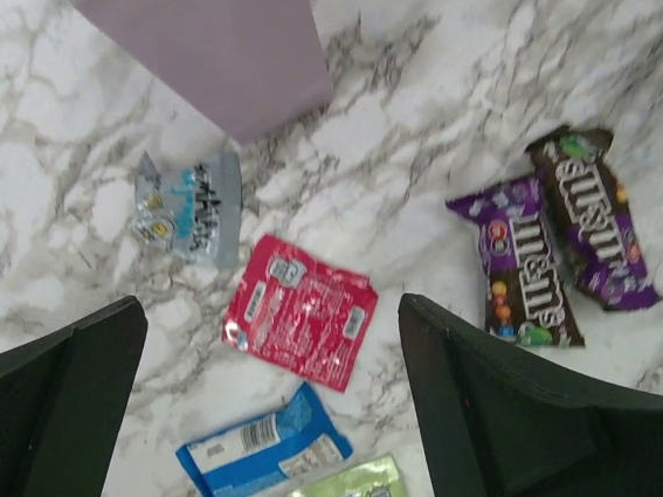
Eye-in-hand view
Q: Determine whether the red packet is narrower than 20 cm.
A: yep
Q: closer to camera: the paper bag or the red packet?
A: Measured from the camera, the closer of the paper bag and the red packet is the paper bag.
